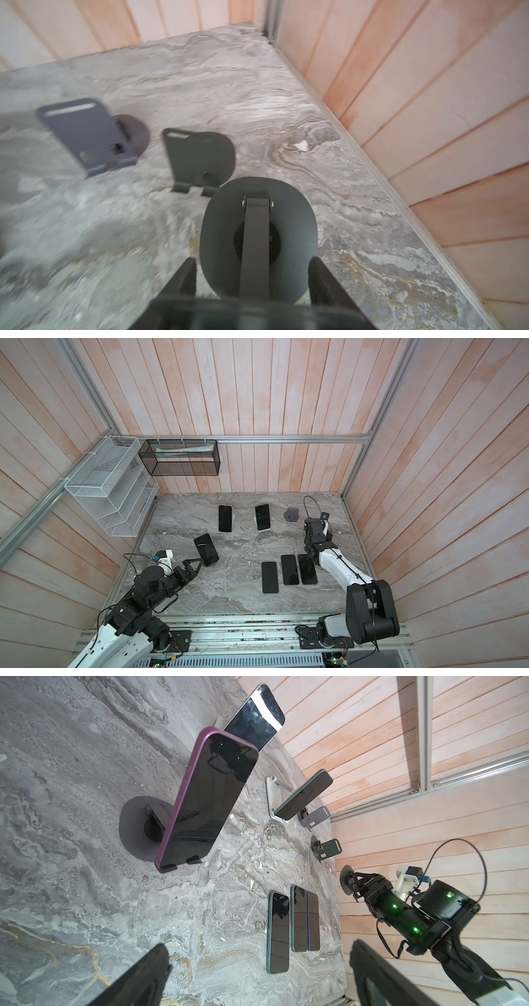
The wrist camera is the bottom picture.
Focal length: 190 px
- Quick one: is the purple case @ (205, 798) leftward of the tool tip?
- Yes
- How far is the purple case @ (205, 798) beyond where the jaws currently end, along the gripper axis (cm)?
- 11.6 cm
